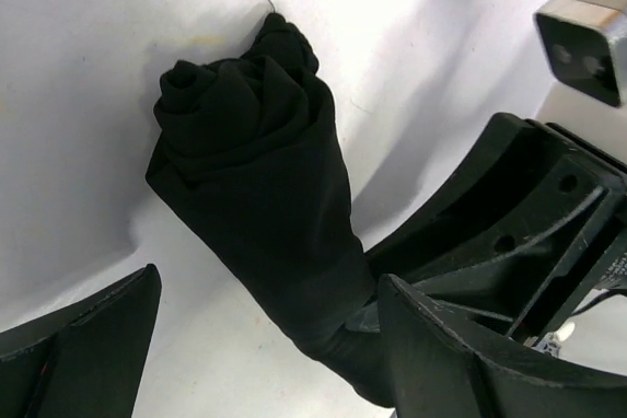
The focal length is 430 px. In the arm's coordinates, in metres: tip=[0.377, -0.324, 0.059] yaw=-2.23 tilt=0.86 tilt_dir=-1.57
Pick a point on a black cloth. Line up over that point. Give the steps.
Black cloth: at (246, 166)
Spot straight below the gripper: (242, 266)
Gap right in the image ~ -0.001 m
Gap up in the image ~ 0.039 m
Image right, in the arm's axes = (cos(yaw), sin(yaw)) = (cos(-2.23), sin(-2.23)) = (-0.612, -0.790)
Image up, in the arm's axes = (-sin(yaw), cos(yaw)) = (0.790, -0.612)
Move = gap right * image right + gap up * image up = -0.001 * (-0.612, -0.790) + 0.039 * (0.790, -0.612) = (0.031, -0.023) m
New position = tip + move = (0.377, -0.324) + (0.031, -0.023) = (0.408, -0.347) m
Length of the move = sqrt(0.031**2 + (-0.023)**2) = 0.039 m
Lined up before moving (within 0.02 m)? 0.039 >= 0.02, so no
